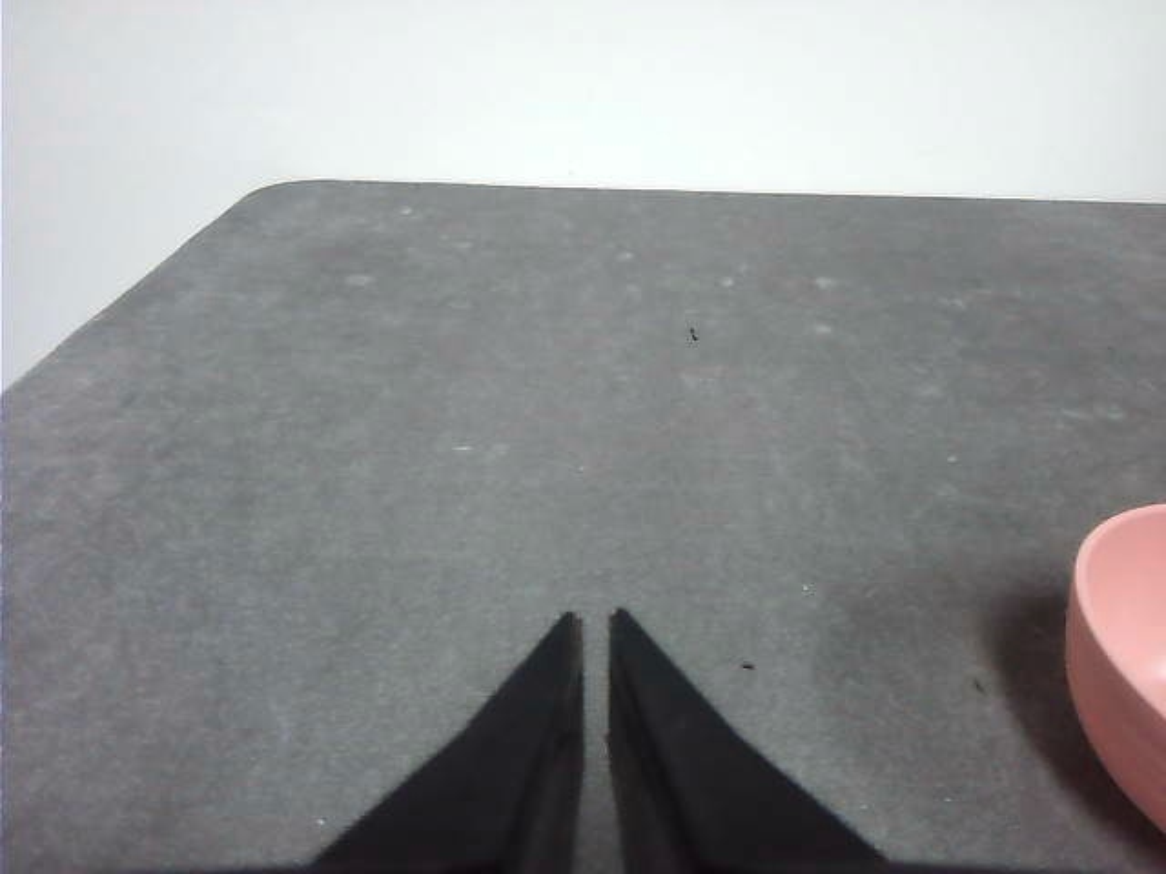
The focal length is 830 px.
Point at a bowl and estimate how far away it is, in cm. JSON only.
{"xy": [1126, 705], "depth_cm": 20.3}
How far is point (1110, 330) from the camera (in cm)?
49.4
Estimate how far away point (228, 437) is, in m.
0.383
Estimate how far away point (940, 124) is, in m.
0.668
